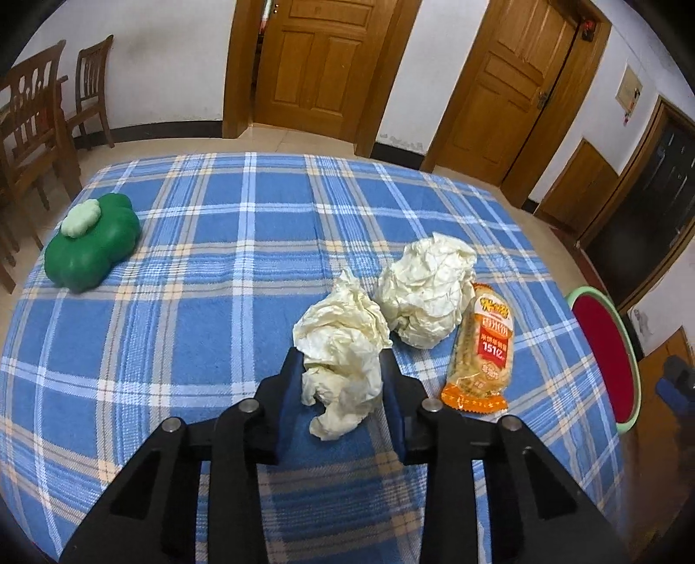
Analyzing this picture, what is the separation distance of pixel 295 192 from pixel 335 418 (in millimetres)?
198

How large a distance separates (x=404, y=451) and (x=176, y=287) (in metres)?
0.157

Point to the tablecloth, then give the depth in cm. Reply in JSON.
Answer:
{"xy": [208, 304], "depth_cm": 14.7}

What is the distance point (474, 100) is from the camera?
136.9 centimetres

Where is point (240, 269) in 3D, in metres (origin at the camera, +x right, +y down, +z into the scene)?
(-0.068, -0.012, 0.167)

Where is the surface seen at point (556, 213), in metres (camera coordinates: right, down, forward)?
(1.920, -0.671, 1.788)

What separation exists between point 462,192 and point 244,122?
1.788m

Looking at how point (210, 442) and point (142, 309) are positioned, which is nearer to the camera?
point (210, 442)

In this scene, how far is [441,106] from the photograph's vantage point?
4.178 feet

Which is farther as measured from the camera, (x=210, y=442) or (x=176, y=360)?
(x=176, y=360)

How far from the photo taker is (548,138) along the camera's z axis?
1342 mm

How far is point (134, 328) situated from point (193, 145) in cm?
172.4

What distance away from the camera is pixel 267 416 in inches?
2.95

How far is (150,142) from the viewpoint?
4.242ft

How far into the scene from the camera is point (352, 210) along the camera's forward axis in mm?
234

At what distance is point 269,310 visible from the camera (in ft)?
0.507

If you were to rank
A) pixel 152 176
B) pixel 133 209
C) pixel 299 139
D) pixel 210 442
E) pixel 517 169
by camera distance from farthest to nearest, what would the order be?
1. pixel 517 169
2. pixel 299 139
3. pixel 152 176
4. pixel 133 209
5. pixel 210 442

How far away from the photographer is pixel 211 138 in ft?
4.626
